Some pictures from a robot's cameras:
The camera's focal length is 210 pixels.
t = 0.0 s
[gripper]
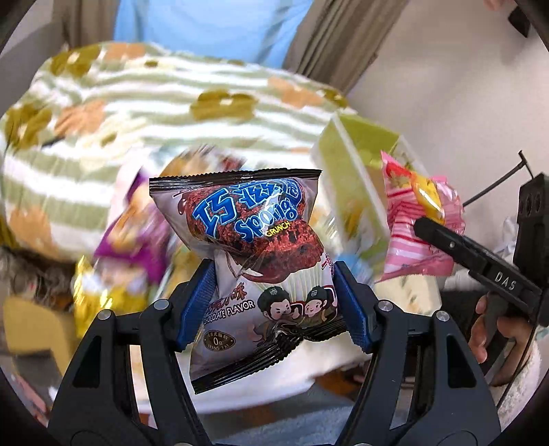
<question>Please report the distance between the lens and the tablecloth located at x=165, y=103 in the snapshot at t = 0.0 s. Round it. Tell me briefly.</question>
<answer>26 in or so.</answer>
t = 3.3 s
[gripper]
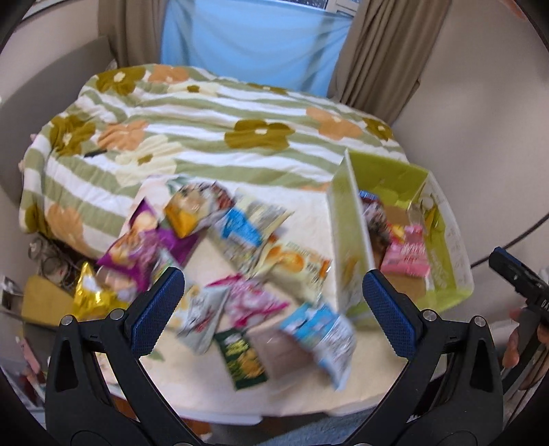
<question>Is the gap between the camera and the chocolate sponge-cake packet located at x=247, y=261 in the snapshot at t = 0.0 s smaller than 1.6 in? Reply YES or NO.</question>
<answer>NO</answer>
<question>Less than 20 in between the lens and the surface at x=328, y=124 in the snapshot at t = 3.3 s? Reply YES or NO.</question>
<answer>NO</answer>
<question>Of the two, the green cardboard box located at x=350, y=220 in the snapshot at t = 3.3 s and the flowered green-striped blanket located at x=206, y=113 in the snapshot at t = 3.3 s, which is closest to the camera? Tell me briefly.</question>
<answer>The green cardboard box is closest.</answer>
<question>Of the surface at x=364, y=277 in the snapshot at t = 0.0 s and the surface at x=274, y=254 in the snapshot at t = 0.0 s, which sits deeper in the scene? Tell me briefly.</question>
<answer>The surface at x=364, y=277 in the snapshot at t = 0.0 s is further away.</answer>
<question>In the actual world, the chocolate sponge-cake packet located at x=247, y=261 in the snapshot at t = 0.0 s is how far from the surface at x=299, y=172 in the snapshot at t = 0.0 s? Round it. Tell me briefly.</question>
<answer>It comes to 2 in.</answer>
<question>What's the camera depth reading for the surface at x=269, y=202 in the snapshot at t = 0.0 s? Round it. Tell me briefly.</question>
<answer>It's roughly 4 in from the lens.</answer>
